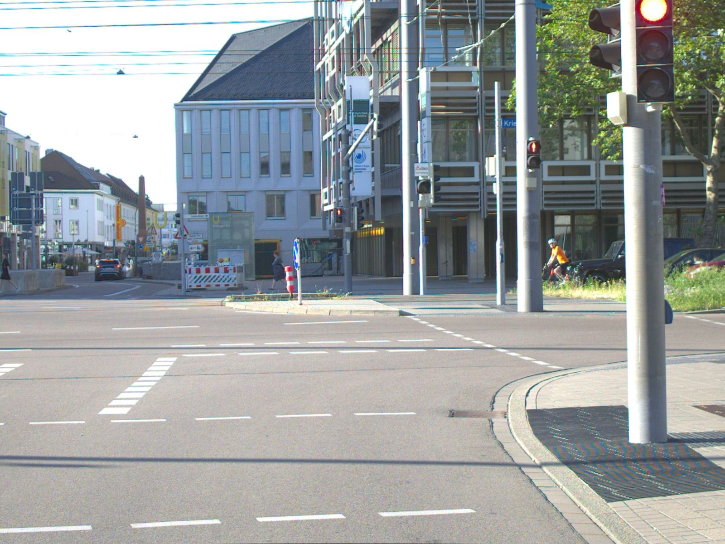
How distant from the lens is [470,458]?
1102 cm

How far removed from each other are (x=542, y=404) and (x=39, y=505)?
6.53 metres

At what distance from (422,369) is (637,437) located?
6.69 m

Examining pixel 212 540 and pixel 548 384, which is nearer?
pixel 212 540

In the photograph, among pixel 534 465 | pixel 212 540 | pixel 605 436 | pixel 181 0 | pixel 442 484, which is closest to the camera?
pixel 212 540

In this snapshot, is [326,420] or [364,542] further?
[326,420]

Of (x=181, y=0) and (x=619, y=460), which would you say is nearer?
(x=619, y=460)

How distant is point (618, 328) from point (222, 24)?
50.9 ft

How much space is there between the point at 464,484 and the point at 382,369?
864 centimetres

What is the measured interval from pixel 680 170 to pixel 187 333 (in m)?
46.4

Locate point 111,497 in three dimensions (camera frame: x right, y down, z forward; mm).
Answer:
(-1503, 1339, 9279)

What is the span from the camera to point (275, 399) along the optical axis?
585 inches

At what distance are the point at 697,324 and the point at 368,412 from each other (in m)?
13.8

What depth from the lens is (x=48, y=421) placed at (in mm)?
13000

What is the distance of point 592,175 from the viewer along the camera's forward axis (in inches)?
2612

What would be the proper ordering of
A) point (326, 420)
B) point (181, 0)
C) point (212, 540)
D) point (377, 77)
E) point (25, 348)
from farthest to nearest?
point (377, 77), point (181, 0), point (25, 348), point (326, 420), point (212, 540)

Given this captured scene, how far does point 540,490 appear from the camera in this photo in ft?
31.3

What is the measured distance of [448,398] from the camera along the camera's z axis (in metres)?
14.9

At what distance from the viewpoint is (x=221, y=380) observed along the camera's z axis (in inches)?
674

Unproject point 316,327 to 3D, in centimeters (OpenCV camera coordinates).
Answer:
(-77, 91, 2595)

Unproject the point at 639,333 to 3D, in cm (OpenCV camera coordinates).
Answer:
(437, 96, 2463)

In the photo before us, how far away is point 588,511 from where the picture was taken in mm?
8951

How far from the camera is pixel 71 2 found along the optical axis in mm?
33545
